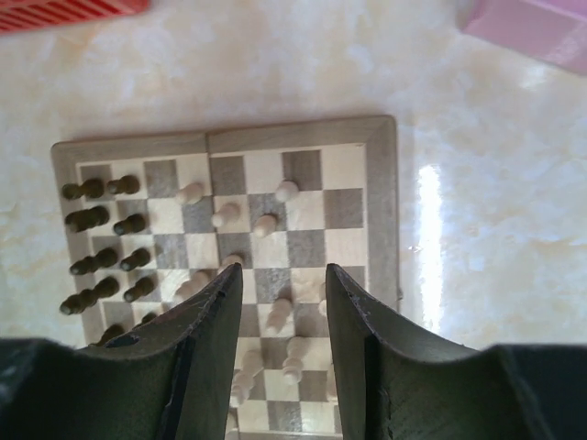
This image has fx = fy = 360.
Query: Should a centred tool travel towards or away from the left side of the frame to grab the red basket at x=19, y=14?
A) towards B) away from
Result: A
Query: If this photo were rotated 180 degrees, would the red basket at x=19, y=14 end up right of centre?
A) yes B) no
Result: A
